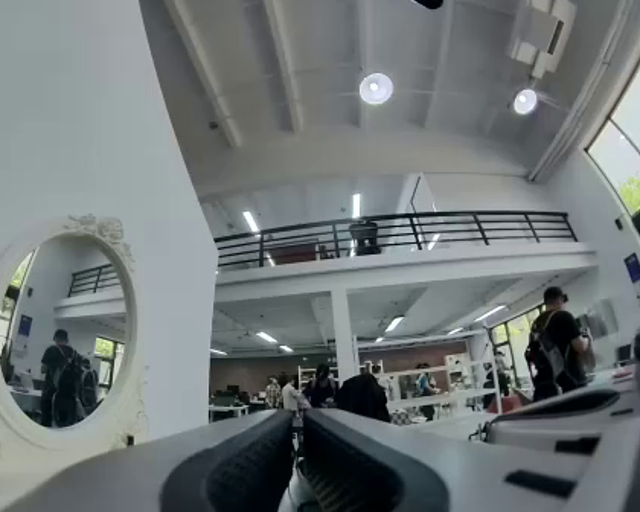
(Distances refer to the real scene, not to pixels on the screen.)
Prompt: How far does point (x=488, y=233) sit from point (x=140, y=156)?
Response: 4.94m

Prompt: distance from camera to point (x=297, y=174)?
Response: 4.58m

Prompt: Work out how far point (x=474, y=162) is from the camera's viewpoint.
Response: 4.62m

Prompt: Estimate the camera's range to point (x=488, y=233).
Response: 3.87m

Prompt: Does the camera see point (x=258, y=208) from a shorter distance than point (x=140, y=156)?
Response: nope

